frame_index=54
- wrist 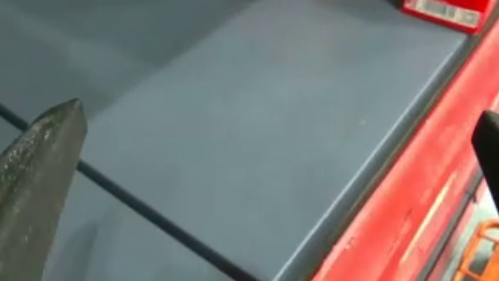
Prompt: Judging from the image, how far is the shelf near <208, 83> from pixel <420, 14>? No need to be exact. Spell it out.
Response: fifteen centimetres

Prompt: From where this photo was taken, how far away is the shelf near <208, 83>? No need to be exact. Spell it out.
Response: twenty-five centimetres

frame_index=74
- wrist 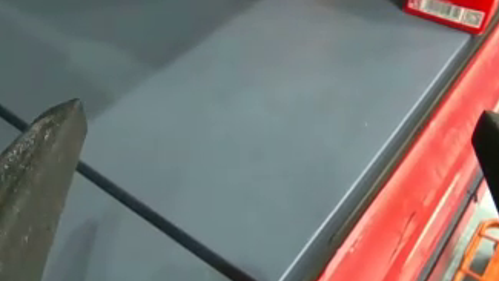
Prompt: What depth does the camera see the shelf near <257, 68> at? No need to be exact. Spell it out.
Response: twenty-six centimetres

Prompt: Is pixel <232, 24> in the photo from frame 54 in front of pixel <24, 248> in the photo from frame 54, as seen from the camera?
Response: no

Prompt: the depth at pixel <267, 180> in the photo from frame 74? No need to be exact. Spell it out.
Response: twenty-one centimetres

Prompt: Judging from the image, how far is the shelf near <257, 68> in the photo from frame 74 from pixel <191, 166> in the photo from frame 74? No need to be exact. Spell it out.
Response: seven centimetres

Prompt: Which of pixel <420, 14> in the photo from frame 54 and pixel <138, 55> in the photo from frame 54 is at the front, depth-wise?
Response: pixel <138, 55> in the photo from frame 54

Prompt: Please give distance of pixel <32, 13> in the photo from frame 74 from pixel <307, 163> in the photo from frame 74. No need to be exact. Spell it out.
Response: eighteen centimetres

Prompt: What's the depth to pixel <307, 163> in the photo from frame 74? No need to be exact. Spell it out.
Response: twenty-two centimetres

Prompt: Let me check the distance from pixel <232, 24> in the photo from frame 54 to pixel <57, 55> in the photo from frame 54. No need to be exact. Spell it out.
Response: ten centimetres

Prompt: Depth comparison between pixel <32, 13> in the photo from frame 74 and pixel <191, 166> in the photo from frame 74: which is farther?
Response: pixel <32, 13> in the photo from frame 74

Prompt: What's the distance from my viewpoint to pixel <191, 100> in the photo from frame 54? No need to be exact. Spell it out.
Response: twenty-four centimetres

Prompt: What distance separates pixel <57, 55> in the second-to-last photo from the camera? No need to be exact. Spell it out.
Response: twenty-six centimetres

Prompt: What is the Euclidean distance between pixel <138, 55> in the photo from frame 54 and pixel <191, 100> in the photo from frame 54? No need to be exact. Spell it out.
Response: four centimetres

